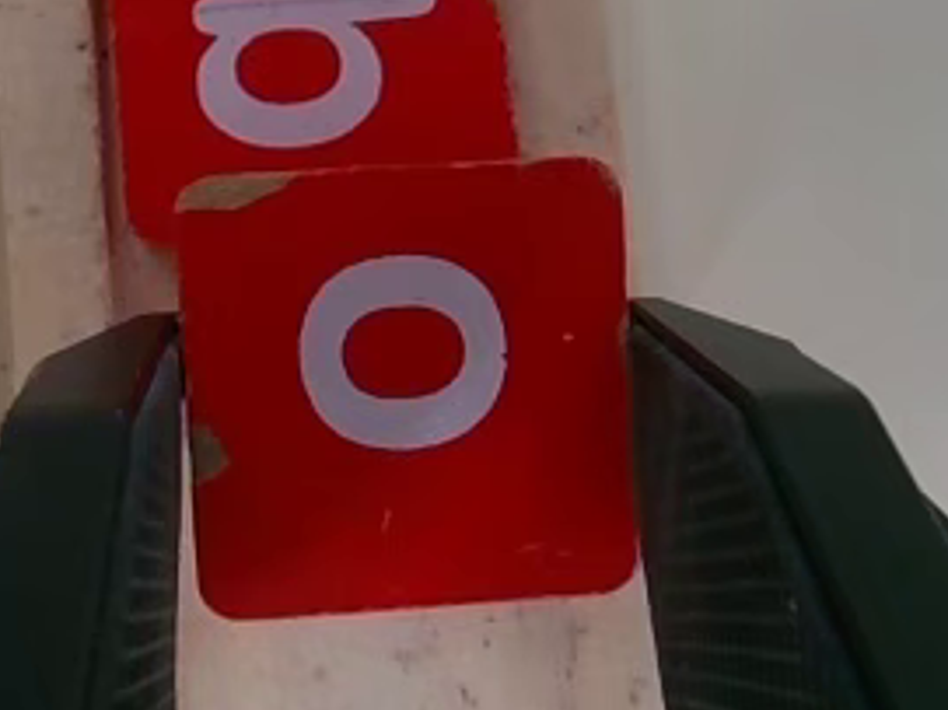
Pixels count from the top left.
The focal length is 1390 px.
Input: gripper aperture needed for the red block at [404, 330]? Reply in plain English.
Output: The real width of the red block at [404, 330] is roughly 1.2 inches.
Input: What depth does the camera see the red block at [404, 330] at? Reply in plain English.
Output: In camera coordinates, the red block at [404, 330] has a depth of 3.7 inches.
